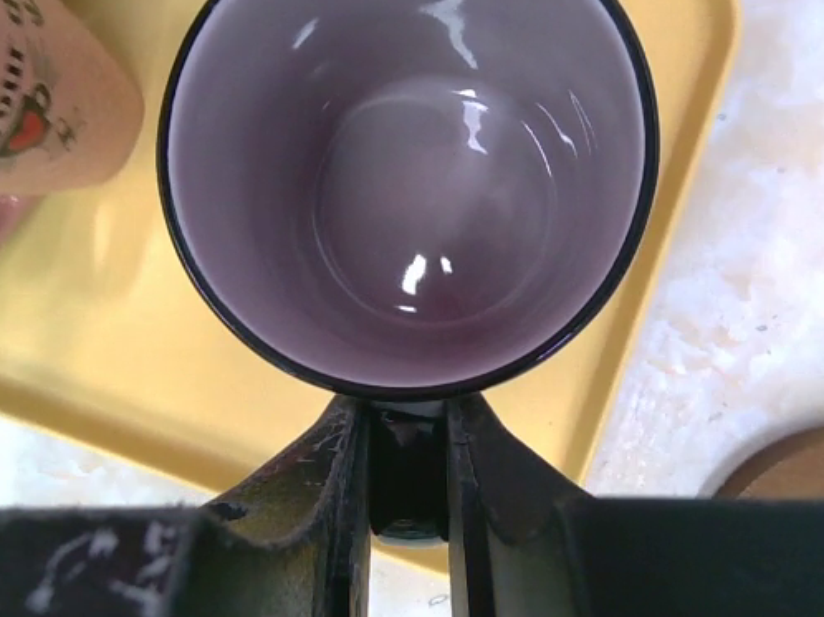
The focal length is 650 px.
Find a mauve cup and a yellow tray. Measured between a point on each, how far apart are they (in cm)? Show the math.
Mauve cup: at (401, 146), depth ~ 15.6 cm
Yellow tray: at (675, 30), depth ~ 20.9 cm
Gap in the image plane ~ 10.0 cm
Depth gap = 20.9 - 15.6 = 5.3 cm
Total distance = sqrt(gap in the image plane**2 + depth gap**2) = sqrt(10.0**2 + 5.3**2) = 11.3 cm
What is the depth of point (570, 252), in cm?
13.8
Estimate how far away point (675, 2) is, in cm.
20.9
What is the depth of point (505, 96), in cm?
14.9
